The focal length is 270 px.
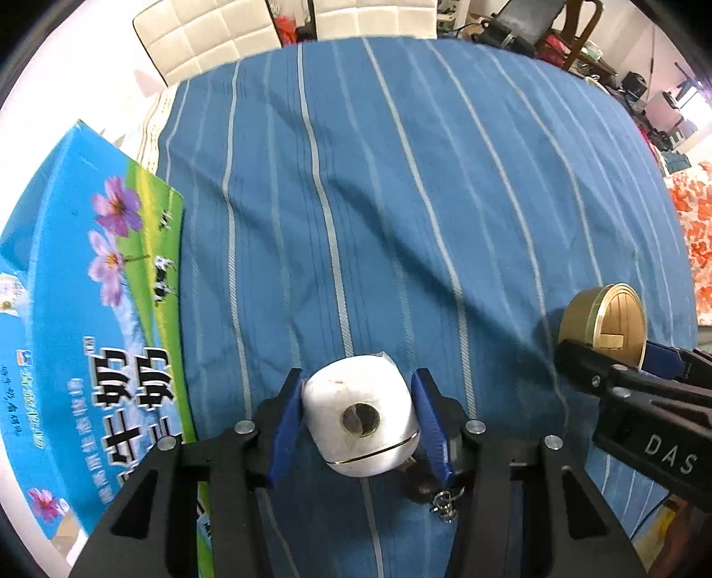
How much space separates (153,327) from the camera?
0.130 m

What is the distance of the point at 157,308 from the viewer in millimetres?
137

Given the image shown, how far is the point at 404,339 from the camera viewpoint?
0.534 ft

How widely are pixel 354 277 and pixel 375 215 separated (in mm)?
44

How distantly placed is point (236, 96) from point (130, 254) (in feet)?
0.641

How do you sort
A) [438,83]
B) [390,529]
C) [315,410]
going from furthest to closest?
[438,83] > [390,529] > [315,410]

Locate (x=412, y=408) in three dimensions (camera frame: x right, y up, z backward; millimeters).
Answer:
(22, -43, -103)

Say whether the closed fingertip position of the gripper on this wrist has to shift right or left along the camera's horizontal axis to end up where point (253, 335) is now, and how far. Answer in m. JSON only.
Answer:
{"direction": "left", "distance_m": 0.068}

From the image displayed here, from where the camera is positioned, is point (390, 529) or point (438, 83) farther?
point (438, 83)

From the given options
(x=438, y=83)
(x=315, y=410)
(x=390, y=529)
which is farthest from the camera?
(x=438, y=83)

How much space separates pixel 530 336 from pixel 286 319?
162mm

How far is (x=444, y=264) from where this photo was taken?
16.5 cm

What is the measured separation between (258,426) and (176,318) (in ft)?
0.417

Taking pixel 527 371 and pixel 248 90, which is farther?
pixel 248 90

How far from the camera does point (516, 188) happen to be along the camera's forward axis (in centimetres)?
17.0

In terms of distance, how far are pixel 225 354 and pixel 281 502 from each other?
116 millimetres

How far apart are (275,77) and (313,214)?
0.575 ft

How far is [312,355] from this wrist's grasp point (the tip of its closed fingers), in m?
0.044

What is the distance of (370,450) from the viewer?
0.314 ft

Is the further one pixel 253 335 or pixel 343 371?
pixel 253 335

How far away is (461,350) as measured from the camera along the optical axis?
0.523ft

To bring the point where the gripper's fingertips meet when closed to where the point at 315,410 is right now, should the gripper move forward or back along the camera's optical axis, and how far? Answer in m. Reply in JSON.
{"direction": "back", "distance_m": 0.028}

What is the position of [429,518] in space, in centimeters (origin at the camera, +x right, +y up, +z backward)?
(5.2, -15.8, -14.8)

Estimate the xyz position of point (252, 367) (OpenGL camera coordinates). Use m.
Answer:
(-0.069, -0.043, -0.165)

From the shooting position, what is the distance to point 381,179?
173 millimetres

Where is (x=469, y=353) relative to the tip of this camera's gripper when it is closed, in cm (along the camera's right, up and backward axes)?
(7.0, 0.3, -2.8)

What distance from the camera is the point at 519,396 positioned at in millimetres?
153
